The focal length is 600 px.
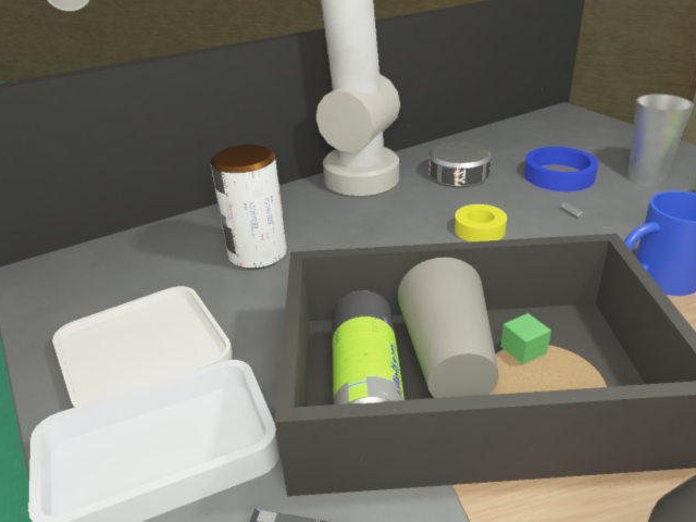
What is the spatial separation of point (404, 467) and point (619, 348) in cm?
23.9

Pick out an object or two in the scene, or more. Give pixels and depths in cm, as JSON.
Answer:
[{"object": "can", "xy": [364, 350], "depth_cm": 45.4}, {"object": "tray", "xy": [152, 447], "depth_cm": 45.6}]

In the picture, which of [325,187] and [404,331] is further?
[325,187]

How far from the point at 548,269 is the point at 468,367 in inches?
6.63

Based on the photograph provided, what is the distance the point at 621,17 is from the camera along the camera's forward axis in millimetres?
2384

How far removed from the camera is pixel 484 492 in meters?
0.409

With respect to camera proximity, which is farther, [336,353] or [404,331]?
[404,331]

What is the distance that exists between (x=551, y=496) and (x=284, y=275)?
35.1 centimetres

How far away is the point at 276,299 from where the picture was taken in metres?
0.611

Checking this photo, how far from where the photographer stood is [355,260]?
53.6cm

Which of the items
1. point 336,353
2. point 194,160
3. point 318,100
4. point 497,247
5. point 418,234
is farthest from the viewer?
point 318,100

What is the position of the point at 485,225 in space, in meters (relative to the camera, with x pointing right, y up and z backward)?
(0.157, 0.040, -0.678)

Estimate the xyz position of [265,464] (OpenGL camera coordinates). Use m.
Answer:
(-0.059, -0.146, -0.431)

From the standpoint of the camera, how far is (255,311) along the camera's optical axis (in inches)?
23.47

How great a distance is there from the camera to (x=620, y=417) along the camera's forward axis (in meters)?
0.384

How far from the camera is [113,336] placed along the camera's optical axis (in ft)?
1.870

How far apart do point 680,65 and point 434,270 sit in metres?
2.439

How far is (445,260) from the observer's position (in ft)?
1.659
